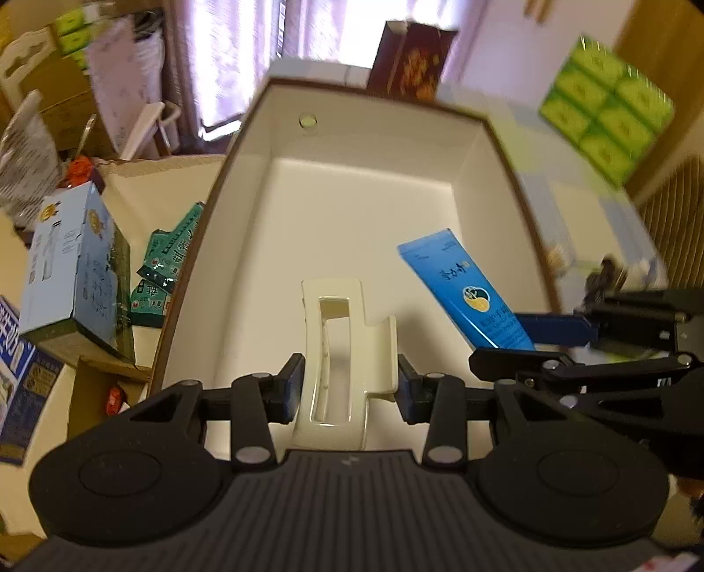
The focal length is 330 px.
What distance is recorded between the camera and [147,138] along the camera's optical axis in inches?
37.13

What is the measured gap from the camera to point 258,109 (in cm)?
27.3

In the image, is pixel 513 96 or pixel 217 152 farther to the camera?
pixel 217 152

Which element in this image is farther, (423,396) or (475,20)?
(475,20)

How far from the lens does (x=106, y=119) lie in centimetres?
66.1

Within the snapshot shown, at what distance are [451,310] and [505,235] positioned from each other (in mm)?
155

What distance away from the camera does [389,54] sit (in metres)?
0.416

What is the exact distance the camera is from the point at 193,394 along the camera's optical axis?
8.5 centimetres

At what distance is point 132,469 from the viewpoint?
47 mm

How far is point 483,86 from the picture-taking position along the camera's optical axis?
1.143 meters

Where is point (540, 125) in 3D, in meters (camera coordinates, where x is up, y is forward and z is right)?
(0.357, 0.601, 0.435)

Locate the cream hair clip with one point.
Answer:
[339,352]

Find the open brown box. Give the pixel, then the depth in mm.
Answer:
(488, 187), 315 mm

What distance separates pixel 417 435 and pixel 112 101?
1111 millimetres

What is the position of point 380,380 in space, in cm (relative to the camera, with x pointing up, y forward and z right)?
(-4.1, 13.0, 1.2)

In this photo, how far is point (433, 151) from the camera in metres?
0.366

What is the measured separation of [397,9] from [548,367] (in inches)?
60.12

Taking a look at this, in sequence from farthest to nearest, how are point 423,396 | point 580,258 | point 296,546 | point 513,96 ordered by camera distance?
point 513,96 → point 580,258 → point 423,396 → point 296,546

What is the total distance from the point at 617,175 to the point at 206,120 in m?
1.730
